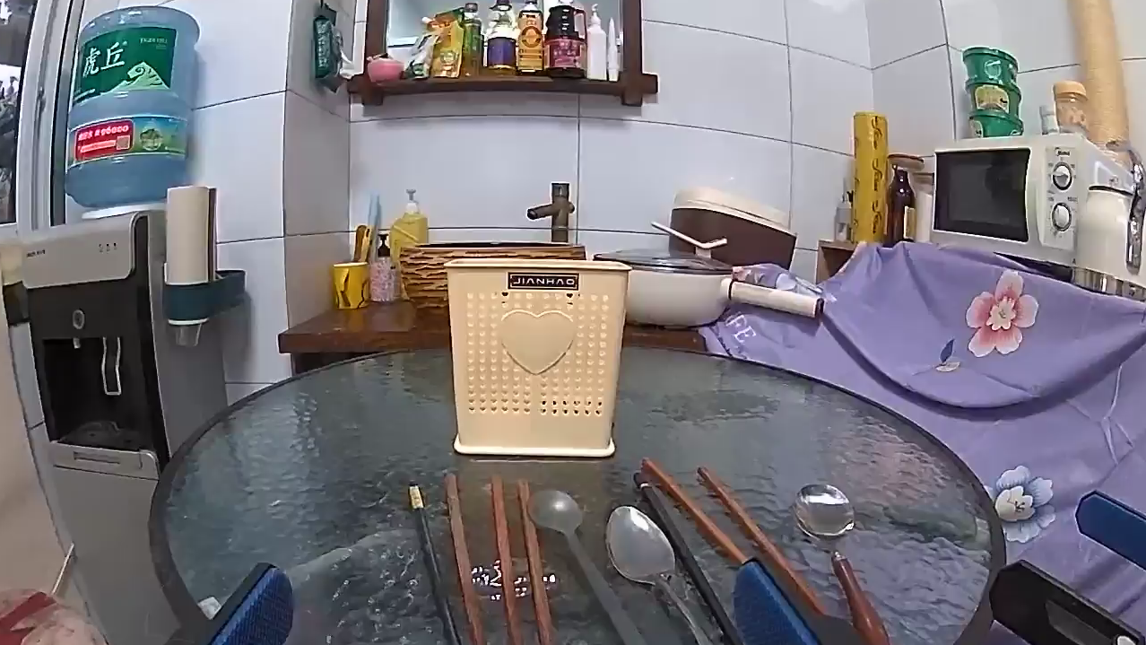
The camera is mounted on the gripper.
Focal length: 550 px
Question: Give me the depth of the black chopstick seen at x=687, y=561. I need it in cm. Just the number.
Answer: 30.3

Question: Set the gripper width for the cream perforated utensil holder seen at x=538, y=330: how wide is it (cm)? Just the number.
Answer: 13.0

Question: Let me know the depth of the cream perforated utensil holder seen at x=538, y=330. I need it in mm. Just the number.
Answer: 419

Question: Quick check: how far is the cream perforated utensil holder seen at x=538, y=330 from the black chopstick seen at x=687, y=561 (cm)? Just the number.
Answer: 20.6

